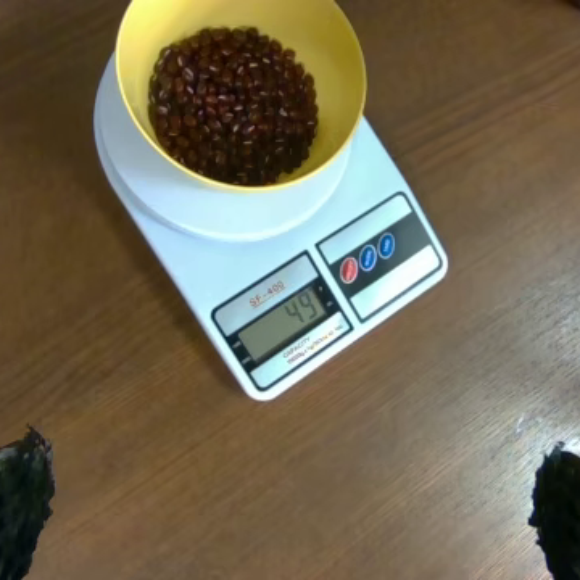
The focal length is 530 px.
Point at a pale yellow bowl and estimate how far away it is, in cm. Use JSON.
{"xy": [157, 24], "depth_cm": 25.7}
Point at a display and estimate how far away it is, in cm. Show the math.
Location: (298, 313)
Edges: (247, 348), (320, 299)
Span in pixels = √((320 − 247)² + (348 − 299)²) = 88 px
True span ≈ 5.1 cm
Depth = focal length × true span ÷ span in pixels = 530 × 5.1 ÷ 88 = 30.7 cm
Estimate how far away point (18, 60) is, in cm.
30.9
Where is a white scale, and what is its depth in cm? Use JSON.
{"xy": [298, 260], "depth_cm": 30.8}
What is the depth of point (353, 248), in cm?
31.7
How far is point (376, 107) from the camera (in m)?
0.355
